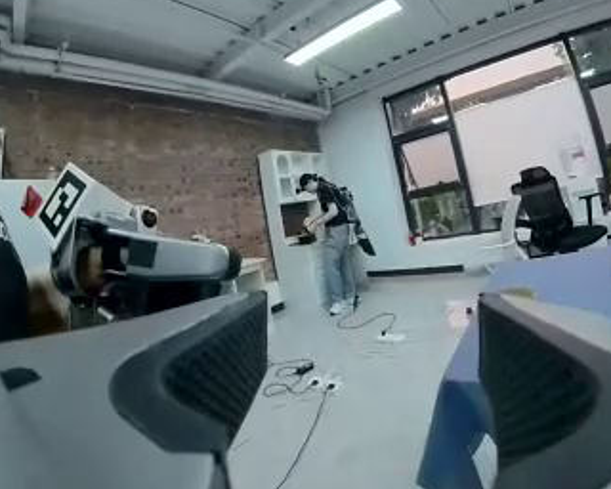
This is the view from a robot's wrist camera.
farther target (the spot at (308, 165), the spot at (484, 163)): the spot at (308, 165)
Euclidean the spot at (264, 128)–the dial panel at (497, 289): not in frame
measured depth of the brick wall at (163, 169): 2.8 m
